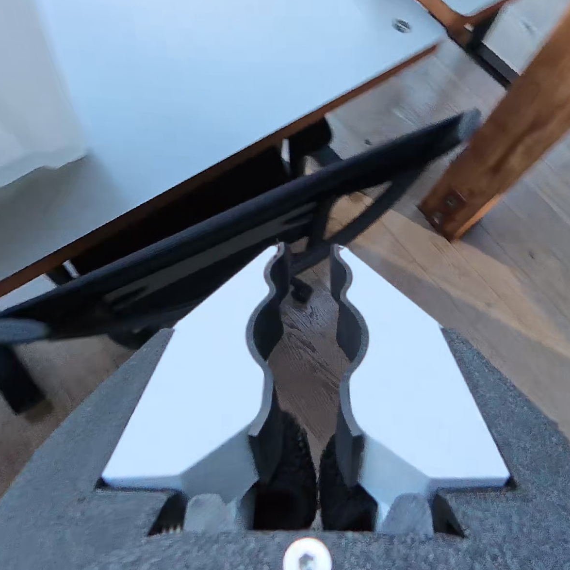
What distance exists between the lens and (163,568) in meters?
0.050

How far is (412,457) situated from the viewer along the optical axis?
6.5 cm

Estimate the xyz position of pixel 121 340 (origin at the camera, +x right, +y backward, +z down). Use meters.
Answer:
(-0.310, -0.771, 0.108)

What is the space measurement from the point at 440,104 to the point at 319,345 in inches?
47.78

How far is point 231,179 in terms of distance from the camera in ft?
2.377

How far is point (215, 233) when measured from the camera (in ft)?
1.028

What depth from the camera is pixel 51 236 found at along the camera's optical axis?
51.9cm

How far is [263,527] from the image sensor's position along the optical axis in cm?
19.7

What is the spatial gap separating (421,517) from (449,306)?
1.395 m

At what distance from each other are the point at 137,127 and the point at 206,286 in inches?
13.62

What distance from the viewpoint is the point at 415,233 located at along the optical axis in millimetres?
1428

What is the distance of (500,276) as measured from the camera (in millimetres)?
1398

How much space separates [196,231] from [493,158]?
1087 millimetres

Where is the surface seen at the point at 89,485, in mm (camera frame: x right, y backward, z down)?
(-31, -64, 32)

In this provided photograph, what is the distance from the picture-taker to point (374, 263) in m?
1.364

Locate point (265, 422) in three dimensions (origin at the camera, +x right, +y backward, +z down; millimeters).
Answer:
(-3, -72, 26)
